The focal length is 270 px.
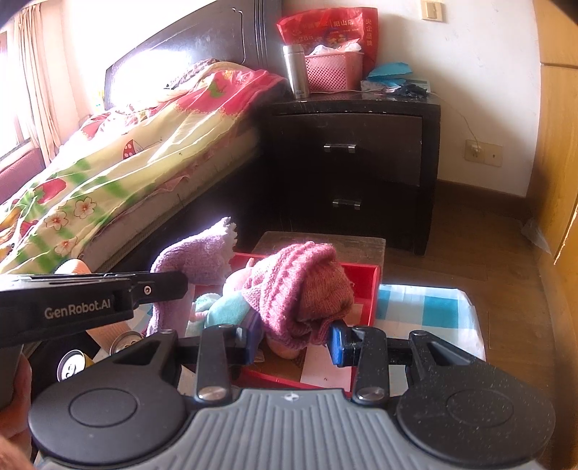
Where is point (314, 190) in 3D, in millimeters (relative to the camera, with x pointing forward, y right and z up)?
(845, 75, 195)

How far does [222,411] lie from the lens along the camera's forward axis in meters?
0.050

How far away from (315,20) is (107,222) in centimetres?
94.7

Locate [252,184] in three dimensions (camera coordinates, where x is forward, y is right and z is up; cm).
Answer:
(83.4, -12.4, 21.3)

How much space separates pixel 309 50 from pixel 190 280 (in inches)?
37.08

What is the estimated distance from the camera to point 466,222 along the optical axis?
0.907 m

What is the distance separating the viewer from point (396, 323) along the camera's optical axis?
347 mm

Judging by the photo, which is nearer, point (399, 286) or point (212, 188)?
point (399, 286)

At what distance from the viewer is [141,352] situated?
7.4 centimetres

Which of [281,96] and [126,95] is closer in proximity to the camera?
[281,96]

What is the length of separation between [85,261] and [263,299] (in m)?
0.463

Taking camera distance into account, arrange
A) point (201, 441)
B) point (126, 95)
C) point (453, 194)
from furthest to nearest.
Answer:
1. point (126, 95)
2. point (453, 194)
3. point (201, 441)

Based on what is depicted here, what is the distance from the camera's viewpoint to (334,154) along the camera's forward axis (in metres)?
0.731

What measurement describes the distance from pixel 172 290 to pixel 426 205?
2.374 ft

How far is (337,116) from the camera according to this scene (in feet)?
2.140

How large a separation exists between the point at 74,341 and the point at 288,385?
1.398 ft

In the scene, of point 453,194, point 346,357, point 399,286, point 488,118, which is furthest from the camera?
point 453,194

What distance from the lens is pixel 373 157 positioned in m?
0.678

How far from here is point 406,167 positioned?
64.9cm

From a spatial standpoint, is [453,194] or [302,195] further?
[453,194]

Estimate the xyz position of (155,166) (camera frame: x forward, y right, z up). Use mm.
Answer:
(524, -301, 188)

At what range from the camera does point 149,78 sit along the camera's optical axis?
117.2cm

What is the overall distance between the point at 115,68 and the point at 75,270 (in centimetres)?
192.5
